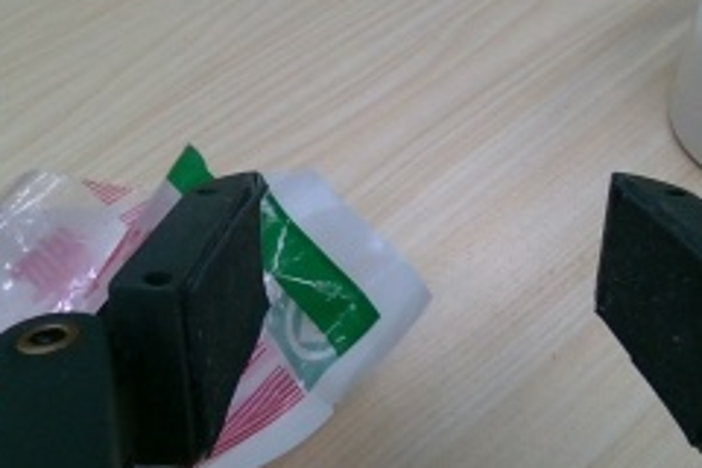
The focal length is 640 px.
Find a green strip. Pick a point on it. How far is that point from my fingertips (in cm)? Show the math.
Where the fingertips would meet: at (448, 231), depth ≈ 11.2 cm
Green strip: at (311, 279), depth ≈ 13.2 cm
Forward = object depth - fingertip depth = 13.2 - 11.2 = 2.0 cm
Right of the fingertips ≈ -2.7 cm
Down from the fingertips ≈ 1.0 cm
Total distance = √(forward² + right² + down²) = √(2.0² + (-2.7)² + 1.0²) = 3.5 cm
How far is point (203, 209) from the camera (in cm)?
9.1
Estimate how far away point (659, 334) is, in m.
0.09
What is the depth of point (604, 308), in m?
0.11
